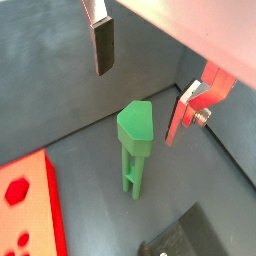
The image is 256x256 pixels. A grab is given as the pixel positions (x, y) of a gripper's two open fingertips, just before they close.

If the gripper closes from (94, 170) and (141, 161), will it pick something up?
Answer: No

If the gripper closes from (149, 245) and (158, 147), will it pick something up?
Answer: No

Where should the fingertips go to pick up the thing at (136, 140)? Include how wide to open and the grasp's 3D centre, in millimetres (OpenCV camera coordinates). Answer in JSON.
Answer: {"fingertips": [[109, 137], [158, 142]], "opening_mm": 59, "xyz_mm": [11, 10, 189]}

